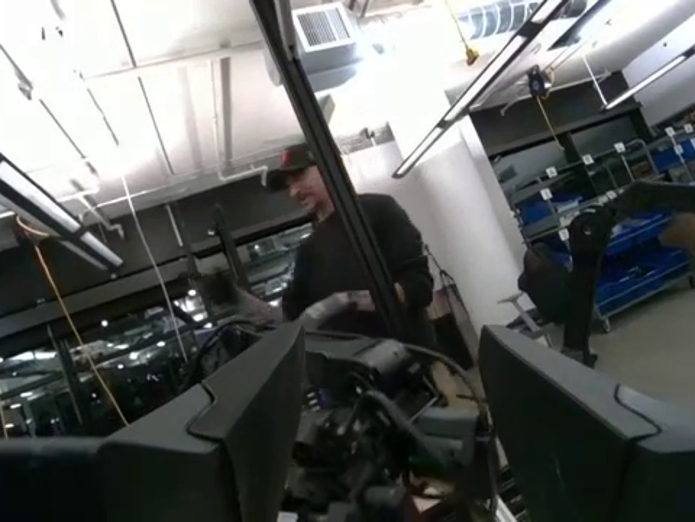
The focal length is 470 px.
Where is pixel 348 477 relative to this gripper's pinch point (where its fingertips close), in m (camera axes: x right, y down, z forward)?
(-0.011, 0.154, 0.267)

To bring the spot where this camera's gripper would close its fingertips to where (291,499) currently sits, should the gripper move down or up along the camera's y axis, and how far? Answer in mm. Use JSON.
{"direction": "down", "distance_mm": 188}

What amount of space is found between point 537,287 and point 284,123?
9.426 feet

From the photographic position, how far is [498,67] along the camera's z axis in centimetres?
342.7

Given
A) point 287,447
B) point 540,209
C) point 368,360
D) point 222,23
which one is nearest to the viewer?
point 287,447

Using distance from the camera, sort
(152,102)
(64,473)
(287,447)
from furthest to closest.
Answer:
(152,102), (287,447), (64,473)

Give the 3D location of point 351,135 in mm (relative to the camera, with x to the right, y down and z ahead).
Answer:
(41, -1333, 5005)

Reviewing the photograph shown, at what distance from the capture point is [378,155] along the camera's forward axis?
5.06 m

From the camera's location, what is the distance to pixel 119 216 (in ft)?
16.39

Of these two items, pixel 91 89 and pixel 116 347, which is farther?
pixel 116 347

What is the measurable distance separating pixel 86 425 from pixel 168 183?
2.48m

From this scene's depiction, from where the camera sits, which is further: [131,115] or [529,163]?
[529,163]

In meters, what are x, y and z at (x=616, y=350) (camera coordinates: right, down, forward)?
(2.444, 0.809, 4.192)

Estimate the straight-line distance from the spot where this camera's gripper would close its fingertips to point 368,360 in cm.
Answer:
33.8

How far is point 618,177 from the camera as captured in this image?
216.83 inches

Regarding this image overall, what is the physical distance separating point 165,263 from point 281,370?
5250mm

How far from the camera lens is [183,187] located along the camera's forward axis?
199.24 inches

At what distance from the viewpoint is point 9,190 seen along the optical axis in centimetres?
240.4

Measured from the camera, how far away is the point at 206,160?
187.62 inches

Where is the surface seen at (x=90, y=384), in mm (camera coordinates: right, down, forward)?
(-2476, 1193, 4521)

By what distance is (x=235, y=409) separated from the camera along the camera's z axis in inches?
2.57

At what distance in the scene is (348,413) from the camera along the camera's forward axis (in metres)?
0.40

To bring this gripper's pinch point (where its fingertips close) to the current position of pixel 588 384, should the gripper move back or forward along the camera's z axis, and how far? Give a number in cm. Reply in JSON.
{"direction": "back", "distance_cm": 3.7}

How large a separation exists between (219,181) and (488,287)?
122.87 inches

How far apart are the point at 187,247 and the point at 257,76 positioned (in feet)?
6.90

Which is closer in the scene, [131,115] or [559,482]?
[559,482]

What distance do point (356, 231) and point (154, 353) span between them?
14.736 feet
